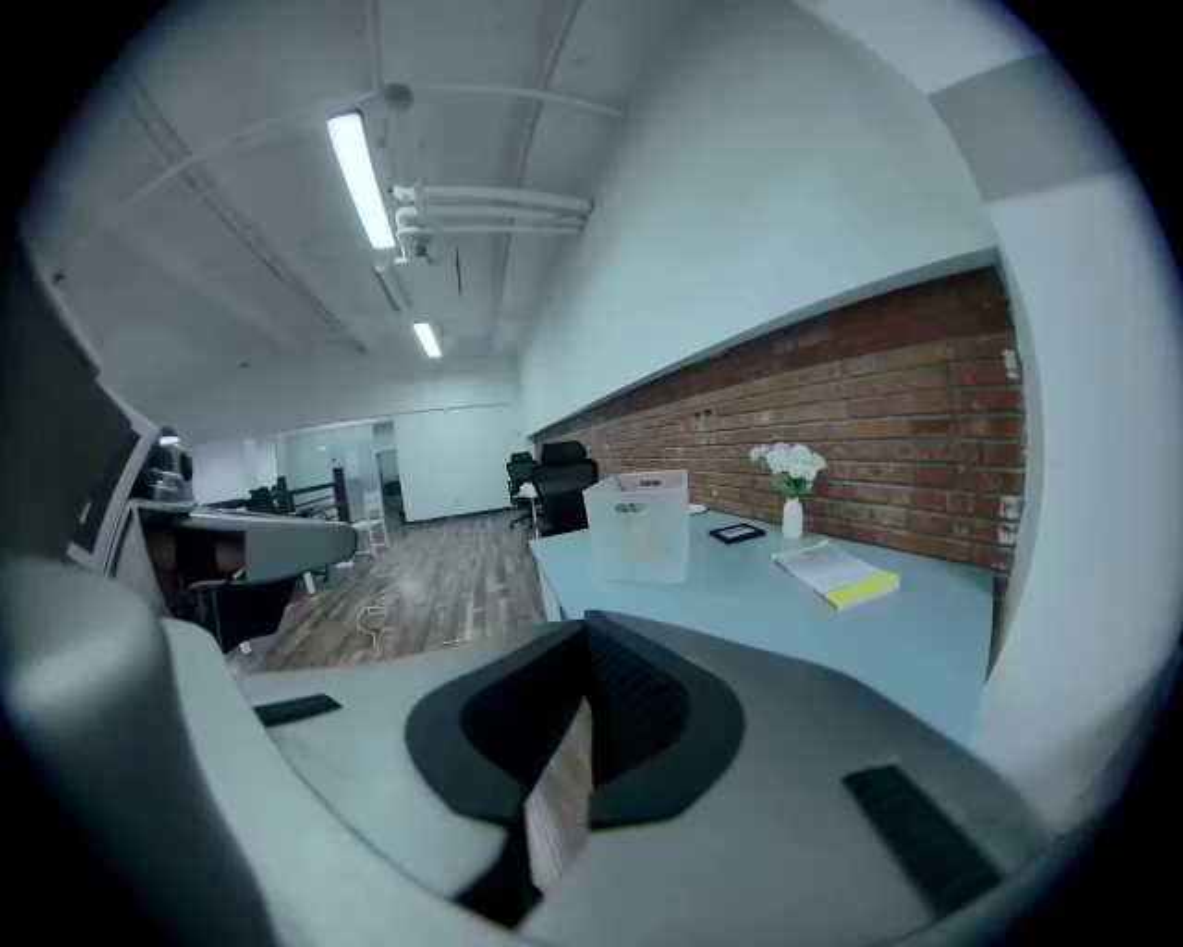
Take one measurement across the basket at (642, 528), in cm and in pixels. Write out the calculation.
True size ≈ 23.3 cm
Edge pixels: (588, 527), (688, 527)
Size in the image = 688 - 588 = 100 px
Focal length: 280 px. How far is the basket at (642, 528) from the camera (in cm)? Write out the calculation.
Distance from the camera = focal length * true size / size in the image = 280 * 23.3 / 100 = 65.2 cm
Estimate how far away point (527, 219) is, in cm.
157.4
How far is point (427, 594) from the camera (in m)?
2.031
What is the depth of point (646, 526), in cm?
61.6
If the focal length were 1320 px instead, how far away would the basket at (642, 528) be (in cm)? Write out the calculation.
Distance from the camera = focal length * true size / size in the image = 1320 * 23.3 / 100 = 307.6 cm
